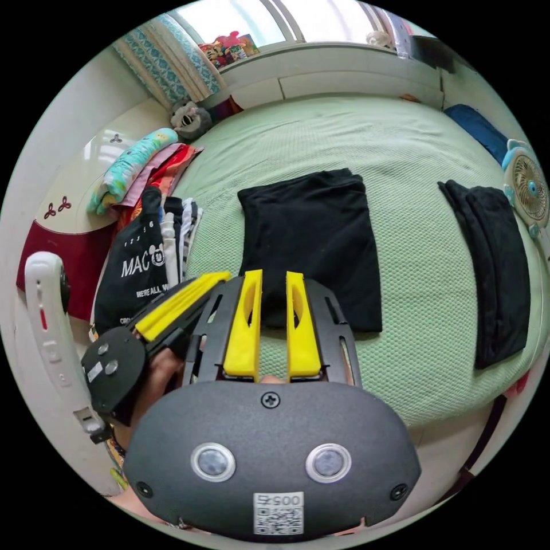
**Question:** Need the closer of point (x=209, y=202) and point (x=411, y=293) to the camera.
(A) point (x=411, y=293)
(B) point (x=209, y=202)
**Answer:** A

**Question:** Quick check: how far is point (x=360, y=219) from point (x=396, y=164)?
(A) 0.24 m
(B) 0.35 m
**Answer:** A

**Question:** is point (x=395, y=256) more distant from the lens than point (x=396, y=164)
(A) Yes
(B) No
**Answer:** B

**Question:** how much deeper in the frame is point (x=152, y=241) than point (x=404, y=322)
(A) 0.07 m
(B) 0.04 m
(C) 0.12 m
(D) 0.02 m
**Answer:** A

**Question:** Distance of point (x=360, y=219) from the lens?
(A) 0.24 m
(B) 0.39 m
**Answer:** A

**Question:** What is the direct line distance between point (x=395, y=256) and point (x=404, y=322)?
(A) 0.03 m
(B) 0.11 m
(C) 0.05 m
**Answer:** B

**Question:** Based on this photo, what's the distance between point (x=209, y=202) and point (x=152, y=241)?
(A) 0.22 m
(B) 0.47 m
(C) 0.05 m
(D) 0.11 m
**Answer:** A

